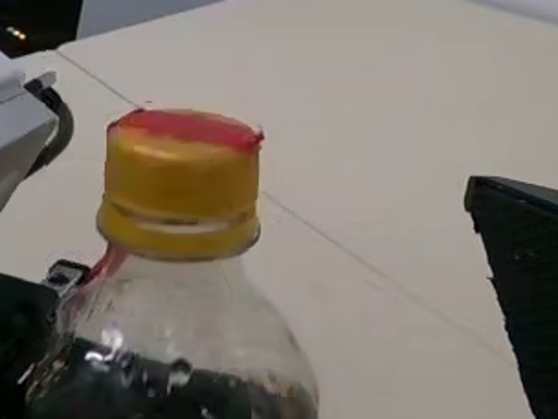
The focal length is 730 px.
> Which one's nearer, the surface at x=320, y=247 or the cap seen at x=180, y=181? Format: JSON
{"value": "cap seen at x=180, y=181"}
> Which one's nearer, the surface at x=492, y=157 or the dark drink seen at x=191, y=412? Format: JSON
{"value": "dark drink seen at x=191, y=412"}
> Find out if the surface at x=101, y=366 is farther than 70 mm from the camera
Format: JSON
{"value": true}
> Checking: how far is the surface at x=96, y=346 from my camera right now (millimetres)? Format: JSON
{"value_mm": 134}
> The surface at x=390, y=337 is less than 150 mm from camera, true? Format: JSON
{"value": false}
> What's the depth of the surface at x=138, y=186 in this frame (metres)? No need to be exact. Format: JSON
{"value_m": 0.12}
